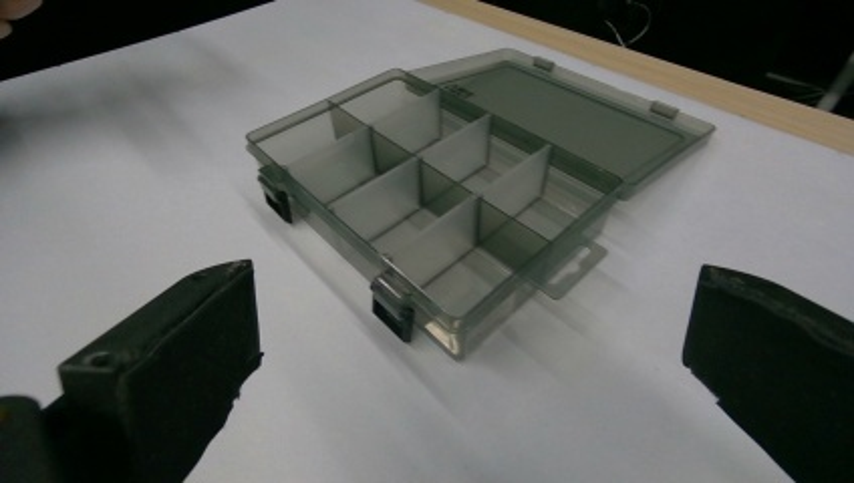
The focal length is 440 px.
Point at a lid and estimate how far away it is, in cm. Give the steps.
Location: (617, 129)
Edge pixels: (452, 60), (667, 160)
Apparent span = sqrt((667 - 452)^2 + (160 - 60)^2) = 237 px
Physical span ≈ 19.5 cm
Distance from the camera = focal length * physical span / apparent span = 440 * 19.5 / 237 = 36.2 cm
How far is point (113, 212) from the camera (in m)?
0.305
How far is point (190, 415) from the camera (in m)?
0.067
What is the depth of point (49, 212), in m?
0.309
